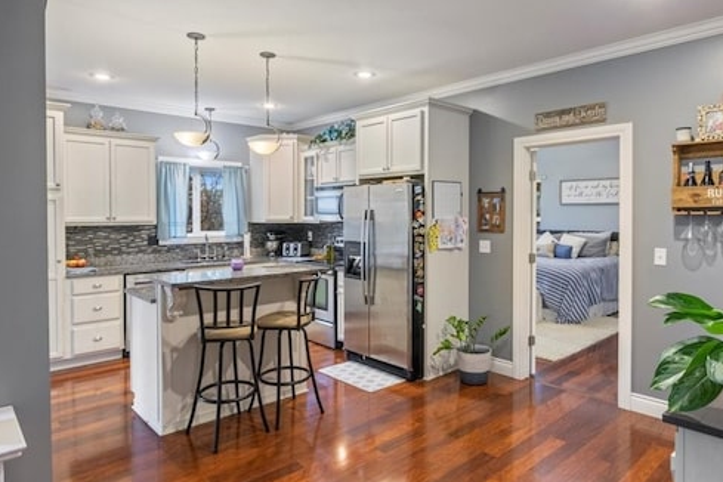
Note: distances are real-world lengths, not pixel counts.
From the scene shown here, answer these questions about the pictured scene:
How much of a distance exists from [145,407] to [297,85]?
308 centimetres

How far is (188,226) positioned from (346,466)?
409cm

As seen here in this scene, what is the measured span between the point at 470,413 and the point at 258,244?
3.96 meters

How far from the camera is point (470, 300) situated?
15.1ft

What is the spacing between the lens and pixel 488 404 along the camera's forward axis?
12.1ft

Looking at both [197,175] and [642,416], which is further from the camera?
[197,175]

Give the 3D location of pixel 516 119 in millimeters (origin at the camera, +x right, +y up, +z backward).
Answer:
(1342, 1053, -4159)

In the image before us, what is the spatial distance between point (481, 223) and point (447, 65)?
1.43 metres

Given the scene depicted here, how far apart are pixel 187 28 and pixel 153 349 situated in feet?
7.10

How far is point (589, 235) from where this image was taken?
7427mm

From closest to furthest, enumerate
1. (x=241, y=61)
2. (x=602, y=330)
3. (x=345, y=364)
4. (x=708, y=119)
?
(x=708, y=119) → (x=241, y=61) → (x=345, y=364) → (x=602, y=330)

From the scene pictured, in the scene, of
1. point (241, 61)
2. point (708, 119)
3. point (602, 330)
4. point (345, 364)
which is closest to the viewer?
point (708, 119)

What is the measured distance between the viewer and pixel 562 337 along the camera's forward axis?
5.42m

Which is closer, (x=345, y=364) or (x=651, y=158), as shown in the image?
(x=651, y=158)

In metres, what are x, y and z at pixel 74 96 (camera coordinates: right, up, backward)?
(-2.95, 1.49, -5.26)

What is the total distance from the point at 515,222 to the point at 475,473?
2.19m

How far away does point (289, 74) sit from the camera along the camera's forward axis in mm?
4450

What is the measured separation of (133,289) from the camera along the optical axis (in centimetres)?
372

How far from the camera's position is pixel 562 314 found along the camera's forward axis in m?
5.93

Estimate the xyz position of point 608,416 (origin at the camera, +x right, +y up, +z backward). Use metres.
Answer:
(1.75, -1.24, -3.42)

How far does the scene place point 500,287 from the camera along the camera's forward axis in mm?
4348

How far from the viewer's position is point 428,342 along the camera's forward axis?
14.0 feet
